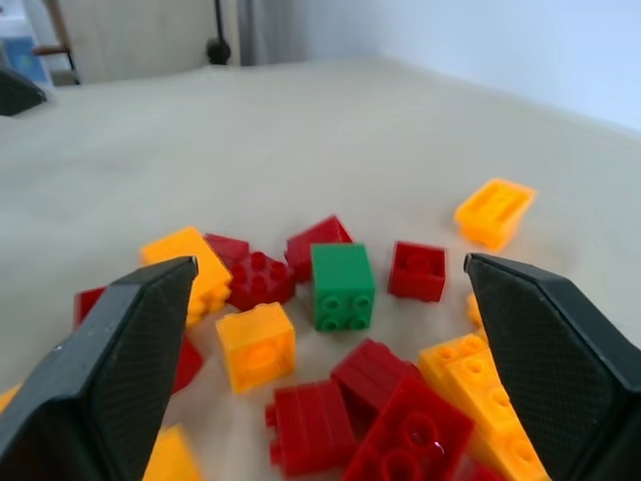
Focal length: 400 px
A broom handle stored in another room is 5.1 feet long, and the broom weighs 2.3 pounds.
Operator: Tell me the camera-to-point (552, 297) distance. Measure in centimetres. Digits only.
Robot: 7.1
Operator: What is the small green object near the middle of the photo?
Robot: It is a plastic toy building block with round studs.
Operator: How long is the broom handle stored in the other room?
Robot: The broom handle is 5.1 feet long.
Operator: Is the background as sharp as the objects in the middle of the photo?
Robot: No, the background is blurry compared with the objects in the middle.
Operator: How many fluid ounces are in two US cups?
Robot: There are 16 US fluid ounces in two US cups.
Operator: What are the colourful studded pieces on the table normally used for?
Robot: Building things in play
